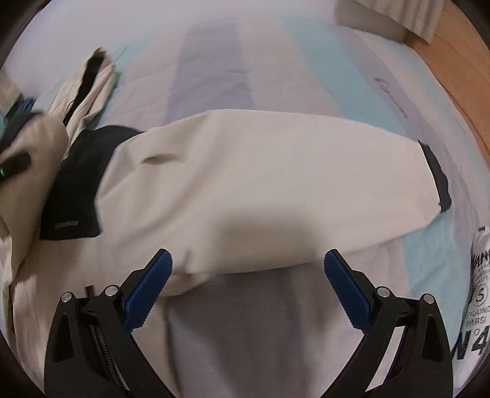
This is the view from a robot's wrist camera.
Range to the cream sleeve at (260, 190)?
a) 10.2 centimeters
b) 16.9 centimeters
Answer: b) 16.9 centimeters
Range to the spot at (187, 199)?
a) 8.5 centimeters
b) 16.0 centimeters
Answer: b) 16.0 centimeters
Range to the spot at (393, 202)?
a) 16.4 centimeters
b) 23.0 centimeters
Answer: a) 16.4 centimeters
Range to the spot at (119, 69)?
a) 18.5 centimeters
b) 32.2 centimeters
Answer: b) 32.2 centimeters
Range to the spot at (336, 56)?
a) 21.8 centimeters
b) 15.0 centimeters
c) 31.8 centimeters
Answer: c) 31.8 centimeters
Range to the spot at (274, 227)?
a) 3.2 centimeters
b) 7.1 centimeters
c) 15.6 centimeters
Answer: c) 15.6 centimeters
